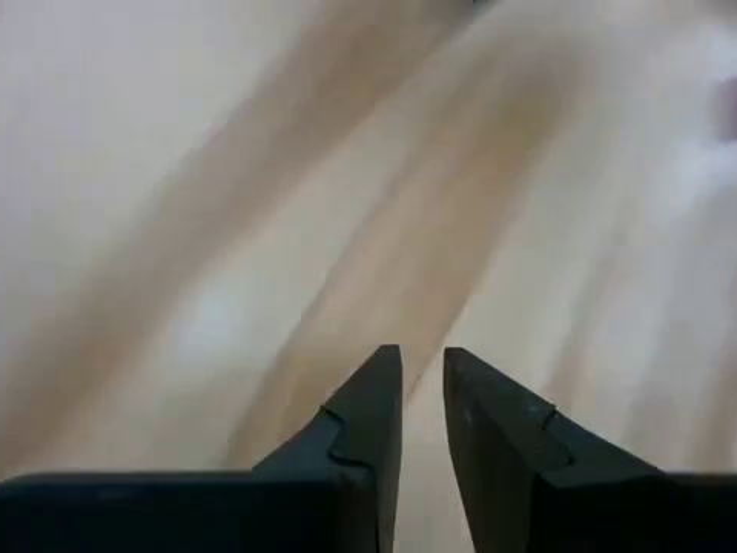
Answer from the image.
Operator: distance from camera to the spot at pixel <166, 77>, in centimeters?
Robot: about 12.2cm
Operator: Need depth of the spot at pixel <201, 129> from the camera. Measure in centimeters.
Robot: about 12.5cm
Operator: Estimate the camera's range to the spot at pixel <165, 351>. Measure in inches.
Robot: about 4.5in
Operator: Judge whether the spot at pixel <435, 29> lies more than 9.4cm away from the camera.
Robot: yep
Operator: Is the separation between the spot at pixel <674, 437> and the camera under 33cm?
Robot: yep
